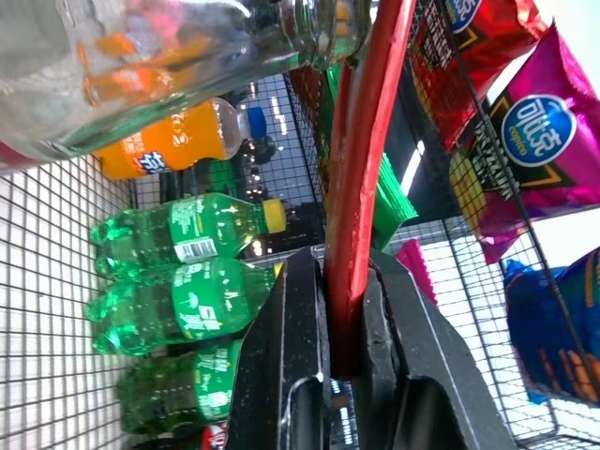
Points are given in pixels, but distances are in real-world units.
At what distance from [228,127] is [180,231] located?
0.11 m

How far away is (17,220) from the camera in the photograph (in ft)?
0.73

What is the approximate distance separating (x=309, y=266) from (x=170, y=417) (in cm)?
29.5

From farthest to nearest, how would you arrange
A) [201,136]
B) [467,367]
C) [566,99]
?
1. [201,136]
2. [566,99]
3. [467,367]

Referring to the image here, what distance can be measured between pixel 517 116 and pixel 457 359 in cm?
30.1

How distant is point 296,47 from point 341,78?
1.3 cm

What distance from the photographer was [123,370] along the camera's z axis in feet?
1.09

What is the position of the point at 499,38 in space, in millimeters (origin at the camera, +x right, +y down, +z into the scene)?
(172, -156, 308)

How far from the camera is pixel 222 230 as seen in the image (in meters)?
0.32

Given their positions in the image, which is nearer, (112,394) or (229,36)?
(229,36)

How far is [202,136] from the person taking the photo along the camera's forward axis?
13.55 inches

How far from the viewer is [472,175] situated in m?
0.37

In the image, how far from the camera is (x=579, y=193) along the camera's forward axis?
271 millimetres

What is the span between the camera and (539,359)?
0.34m

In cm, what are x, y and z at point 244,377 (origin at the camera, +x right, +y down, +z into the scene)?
(-0.9, 2.6, 6.2)

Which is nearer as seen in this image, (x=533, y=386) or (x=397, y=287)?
(x=397, y=287)

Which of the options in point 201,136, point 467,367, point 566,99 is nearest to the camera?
point 467,367

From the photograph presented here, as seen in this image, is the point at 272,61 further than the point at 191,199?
No

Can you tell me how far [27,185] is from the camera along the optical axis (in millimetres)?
239

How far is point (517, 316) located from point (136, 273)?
36.7cm

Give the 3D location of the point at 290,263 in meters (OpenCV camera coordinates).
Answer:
(-0.001, 0.009, 0.081)

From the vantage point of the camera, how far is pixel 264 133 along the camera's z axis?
0.37m

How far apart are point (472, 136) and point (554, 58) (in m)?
0.09
